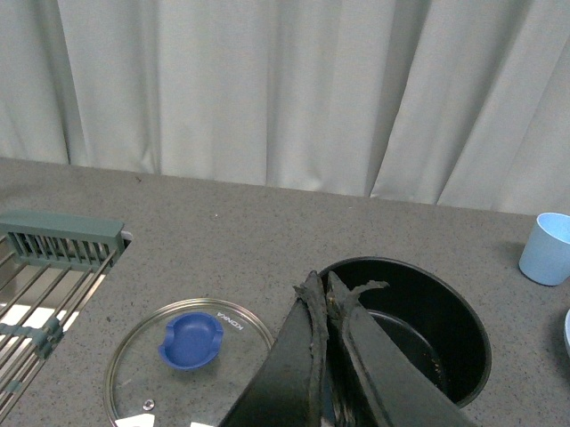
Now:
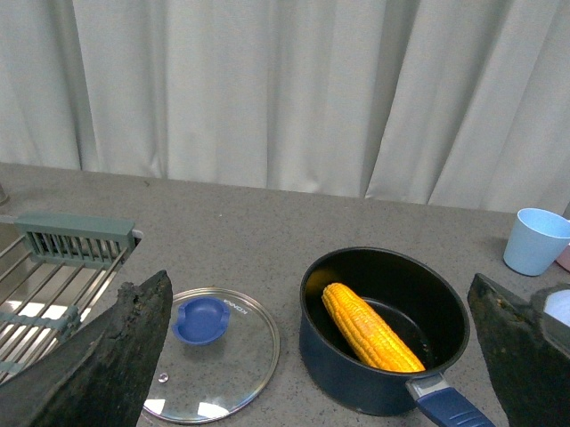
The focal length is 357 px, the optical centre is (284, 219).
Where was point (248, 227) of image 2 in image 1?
[245, 229]
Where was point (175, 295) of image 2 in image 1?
[165, 307]
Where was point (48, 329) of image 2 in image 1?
[28, 339]
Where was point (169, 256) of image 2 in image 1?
[160, 261]
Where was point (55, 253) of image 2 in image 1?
[39, 254]
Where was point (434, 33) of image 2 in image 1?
[450, 20]
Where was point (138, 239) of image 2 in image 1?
[128, 241]
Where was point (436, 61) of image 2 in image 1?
[452, 51]
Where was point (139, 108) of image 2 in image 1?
[129, 99]
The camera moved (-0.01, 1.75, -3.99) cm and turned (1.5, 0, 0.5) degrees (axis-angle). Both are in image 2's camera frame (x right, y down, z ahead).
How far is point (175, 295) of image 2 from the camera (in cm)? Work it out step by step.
Same point in image 1: (165, 307)
Lens distortion: small
Without the rotation = (165, 307) rotated by (-1.5, 0, -0.5) degrees = (165, 318)
Parallax in y = 318 - 295 = 23 px
Pixels from centre = 318 - 219 = 99 px
Depth = (focal length * move down - pixels from centre * move ahead) / parallax = (357 * 1.75 - 99 * (-3.99)) / 23 = (624.75 - (-395.01)) / 23 = 1019.76 / 23 = 44.3 cm
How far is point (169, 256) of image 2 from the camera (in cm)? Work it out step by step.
Same point in image 1: (160, 261)
Lens distortion: small
Without the rotation = (160, 261) rotated by (-1.5, 0, -0.5) degrees = (160, 272)
Parallax in y = 272 - 256 = 16 px
Pixels from centre = 272 - 219 = 53 px
Depth = (focal length * move down - pixels from centre * move ahead) / parallax = (357 * 1.75 - 53 * (-3.99)) / 16 = (624.75 - (-211.47)) / 16 = 836.22 / 16 = 52.3 cm
